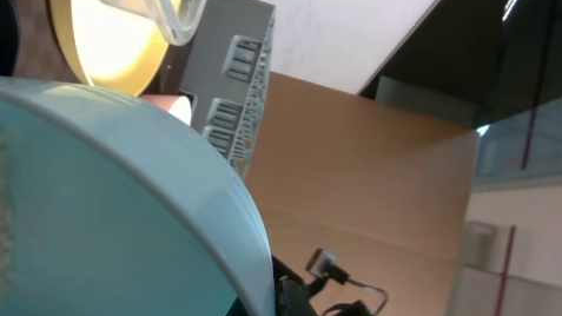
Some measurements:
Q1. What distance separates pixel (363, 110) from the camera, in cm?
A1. 121 cm

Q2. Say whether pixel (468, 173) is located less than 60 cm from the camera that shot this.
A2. no

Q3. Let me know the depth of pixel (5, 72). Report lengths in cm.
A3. 15 cm

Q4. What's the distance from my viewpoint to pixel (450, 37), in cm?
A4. 115 cm

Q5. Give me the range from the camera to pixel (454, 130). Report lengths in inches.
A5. 49 in

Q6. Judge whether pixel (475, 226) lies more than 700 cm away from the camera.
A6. no

